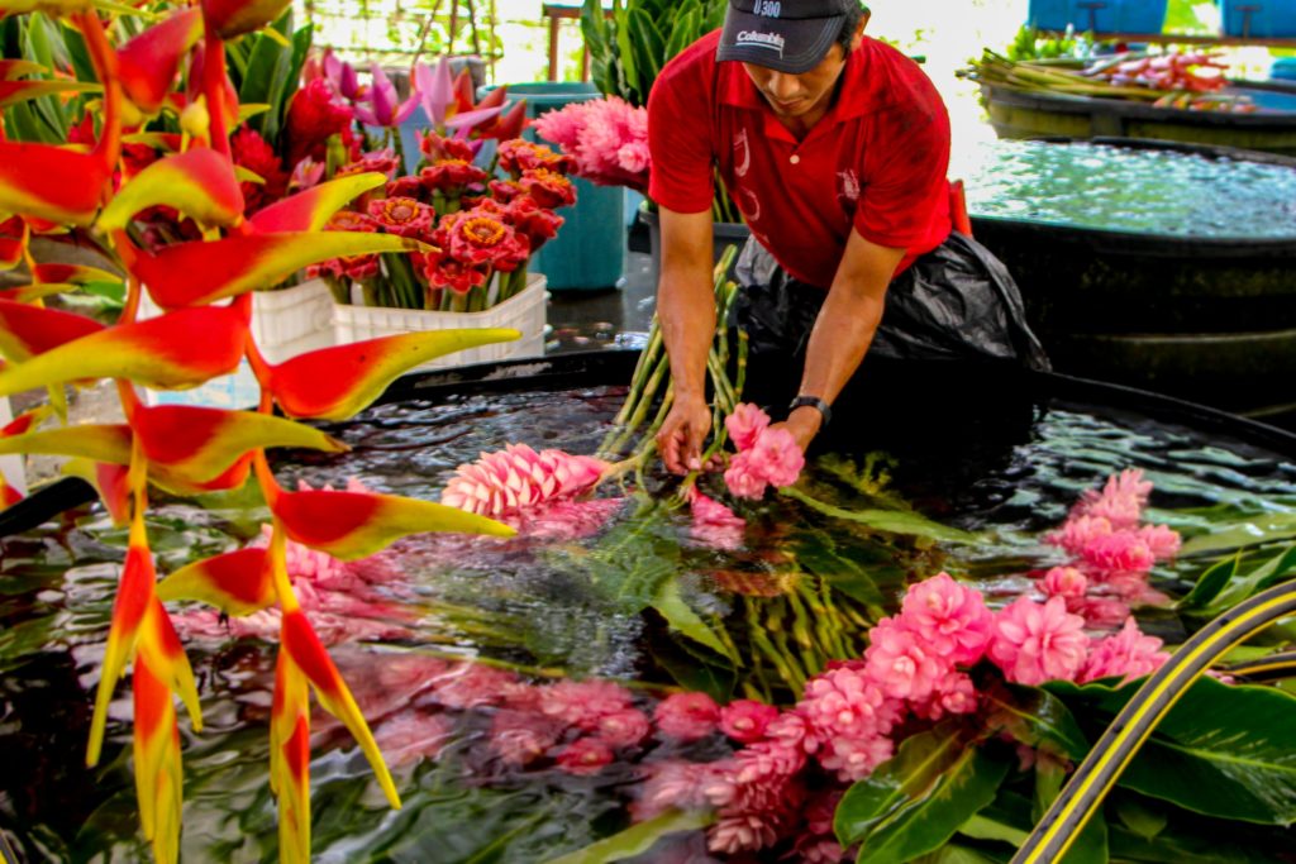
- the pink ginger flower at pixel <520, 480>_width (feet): 0.3
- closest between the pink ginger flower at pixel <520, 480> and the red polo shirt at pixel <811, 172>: pink ginger flower
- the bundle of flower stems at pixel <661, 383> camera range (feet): 8.6
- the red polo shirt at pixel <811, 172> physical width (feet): 1.6
